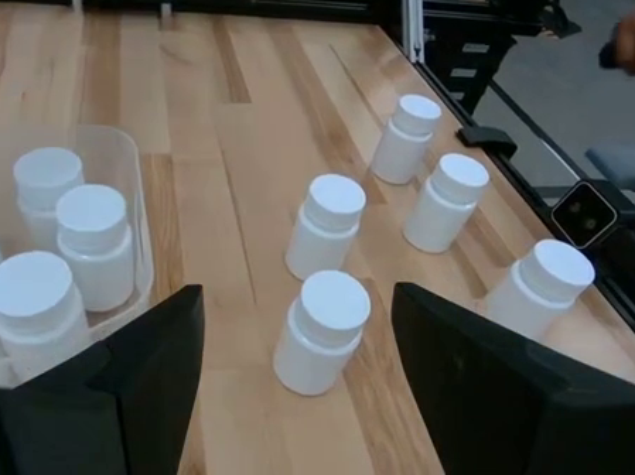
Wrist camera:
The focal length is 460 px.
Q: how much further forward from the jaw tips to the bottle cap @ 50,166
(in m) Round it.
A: 0.16 meters
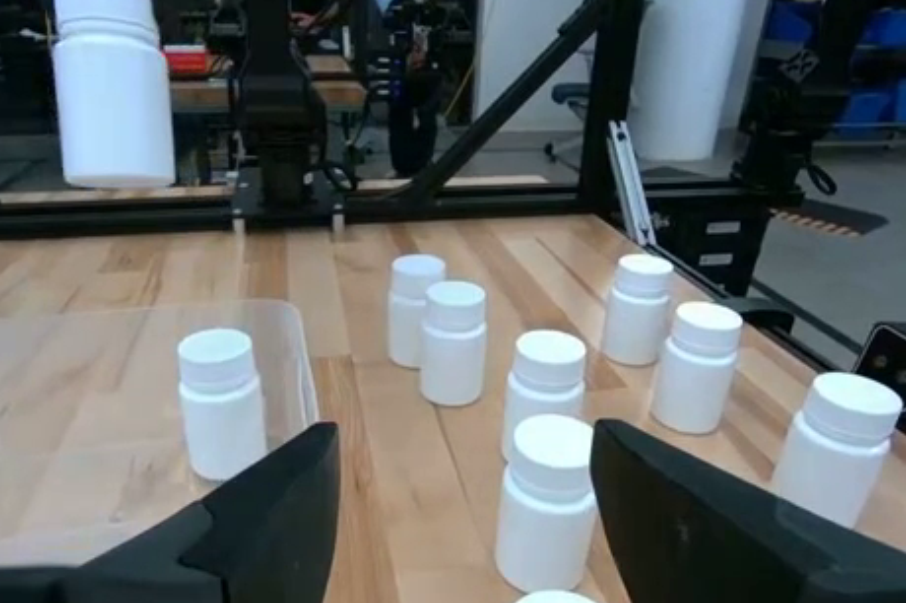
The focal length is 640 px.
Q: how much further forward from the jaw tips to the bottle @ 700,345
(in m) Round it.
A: 0.24 meters
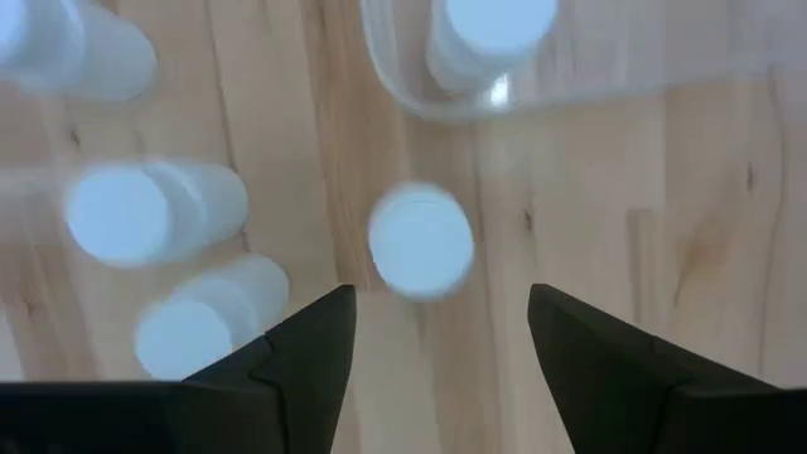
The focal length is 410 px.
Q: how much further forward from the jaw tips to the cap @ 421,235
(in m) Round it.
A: 0.04 meters
